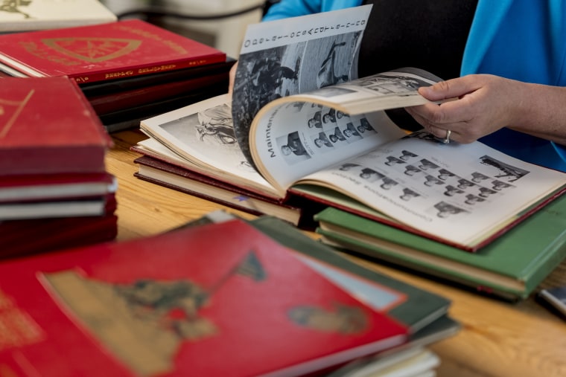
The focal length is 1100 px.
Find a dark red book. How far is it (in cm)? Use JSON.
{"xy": [222, 191], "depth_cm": 124.3}
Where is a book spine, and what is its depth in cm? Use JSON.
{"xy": [145, 70], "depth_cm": 143.9}
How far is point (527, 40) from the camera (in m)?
1.62
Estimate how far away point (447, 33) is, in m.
1.72
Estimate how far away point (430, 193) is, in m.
1.20
